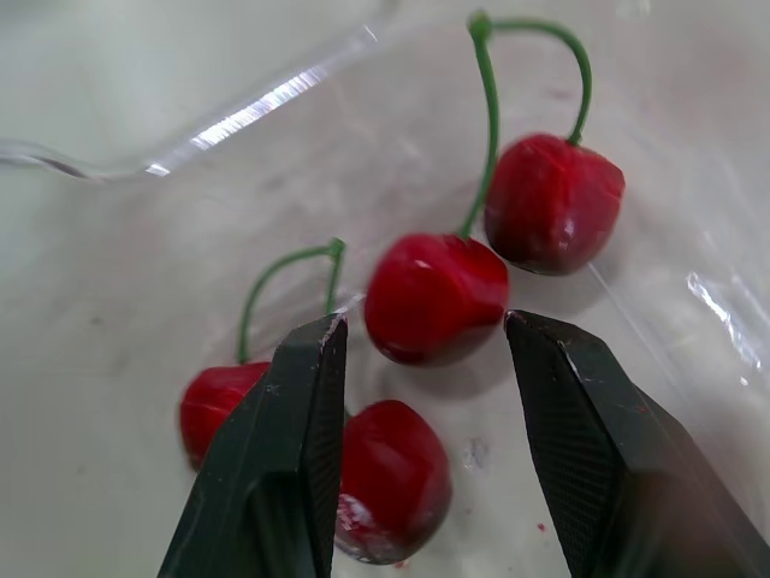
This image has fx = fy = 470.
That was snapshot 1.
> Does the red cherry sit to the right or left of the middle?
Right
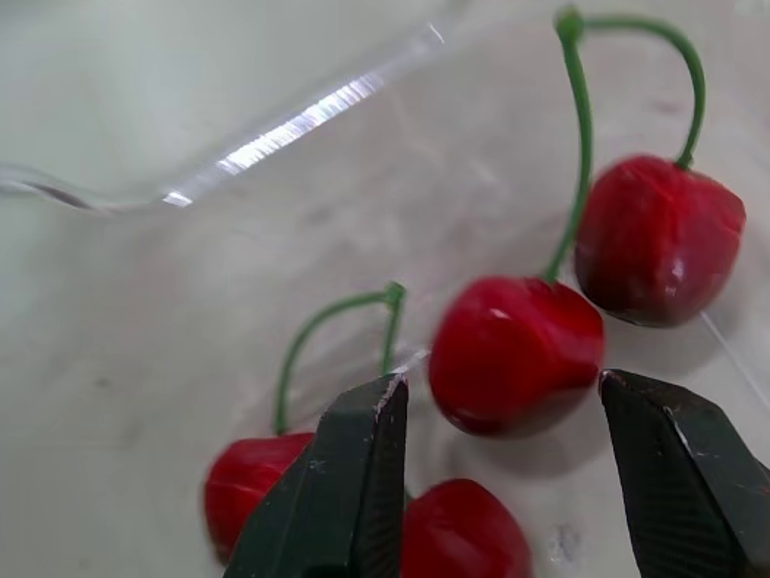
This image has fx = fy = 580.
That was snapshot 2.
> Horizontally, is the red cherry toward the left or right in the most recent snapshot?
Right
